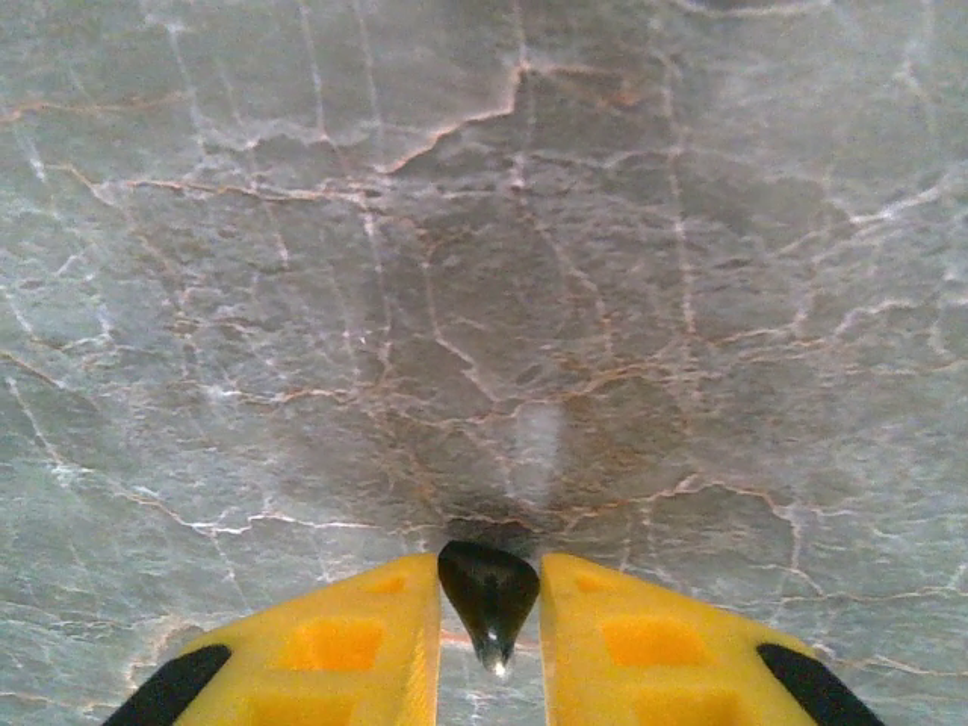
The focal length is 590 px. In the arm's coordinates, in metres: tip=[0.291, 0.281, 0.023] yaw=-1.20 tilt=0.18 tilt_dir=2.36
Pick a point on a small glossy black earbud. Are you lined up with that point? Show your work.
Small glossy black earbud: pixel (487, 598)
Spot straight below the gripper: (492, 580)
Offset right in the image ≈ 0.000 m
Offset up in the image ≈ 0.002 m
Image right, in the arm's axes = (cos(yaw), sin(yaw)) = (cos(-1.20), sin(-1.20)) = (0.362, -0.932)
Image up, in the arm's axes = (-sin(yaw), cos(yaw)) = (0.932, 0.362)
Move = offset right · image right + offset up · image up = 0.000 · (0.362, -0.932) + 0.002 · (0.932, 0.362) = (0.002, 0.001) m
New position = tip + move = (0.291, 0.281) + (0.002, 0.001) = (0.293, 0.282) m
Length of the move = √(0.002² + 0.001²) = 0.002 m
Lined up (within 0.02 m)? 0.002 < 0.02, so yes
